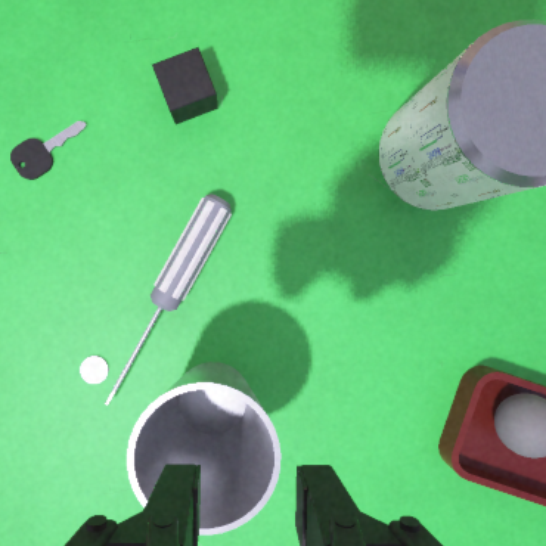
- offset to the can, gripper frame (millimeters; positive means left and down and forward): (-112, -132, 65)
- tool tip to the coin along axis (millimeters): 172
- wrist cam up-down from the tool axis to the point at (377,81) (millimeters; count down as positive): -186
- wrist-cam TCP alignment to the screwdriver (millimeters; count left and down as positive): (35, -66)
- EE vertical move in image to aim at the key: up
- the ball depth along approach from the fingertips (millimeters): 134
- planar end effector move to the cube seen at (186,86) (millimeters; positive means left and down): (32, -172)
- fingers to the screwdriver forward along the approach axis (millimeters): 155
